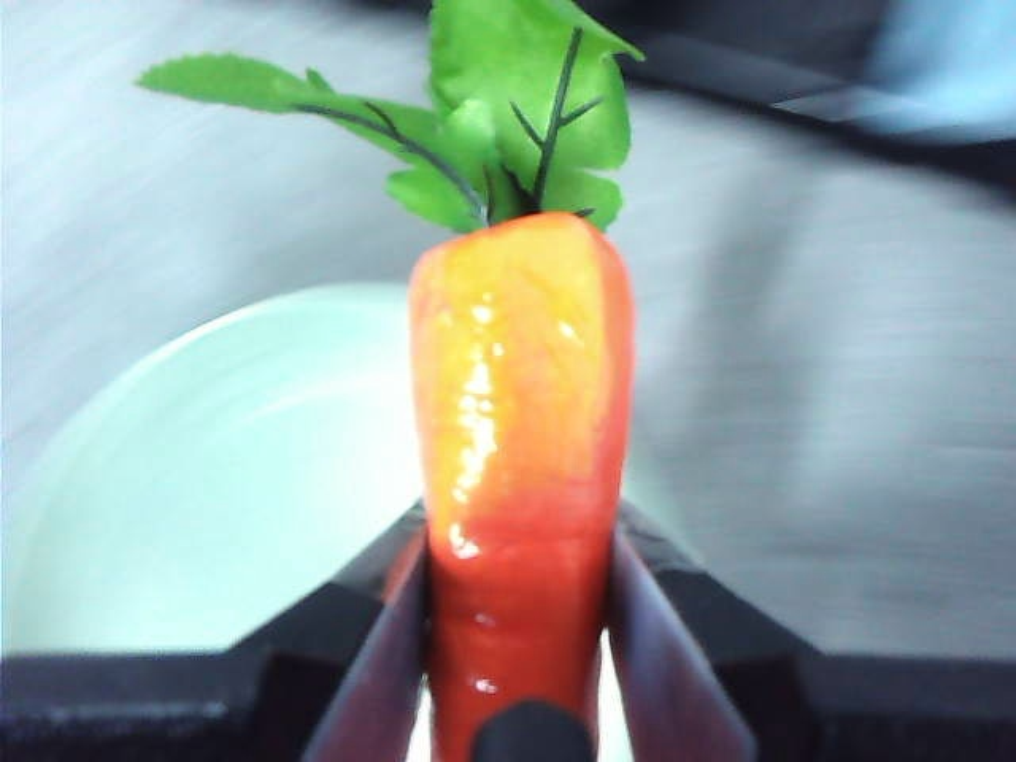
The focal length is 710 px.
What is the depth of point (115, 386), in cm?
27.0
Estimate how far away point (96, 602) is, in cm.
23.7
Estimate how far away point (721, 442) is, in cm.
21.5
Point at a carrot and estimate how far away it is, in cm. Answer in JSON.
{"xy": [519, 305], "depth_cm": 10.3}
